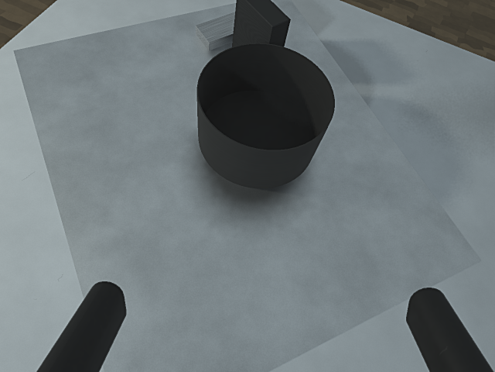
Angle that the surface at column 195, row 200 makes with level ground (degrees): 0°
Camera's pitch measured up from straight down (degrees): 29°
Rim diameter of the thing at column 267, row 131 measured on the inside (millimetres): 131 mm
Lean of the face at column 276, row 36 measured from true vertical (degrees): 0°
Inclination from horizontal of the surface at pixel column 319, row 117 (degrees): 89°
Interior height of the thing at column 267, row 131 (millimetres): 69 mm
